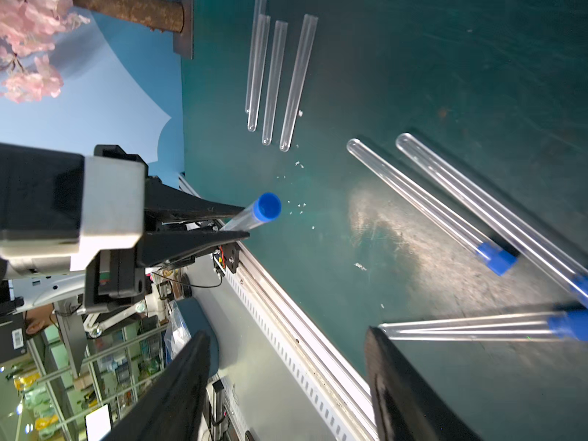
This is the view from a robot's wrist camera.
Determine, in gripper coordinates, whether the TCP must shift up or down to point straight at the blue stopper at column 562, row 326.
down
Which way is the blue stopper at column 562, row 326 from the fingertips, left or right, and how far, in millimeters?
172 mm right
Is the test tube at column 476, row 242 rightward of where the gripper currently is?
yes
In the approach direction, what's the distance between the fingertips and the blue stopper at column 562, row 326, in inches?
roughly 1.8 in
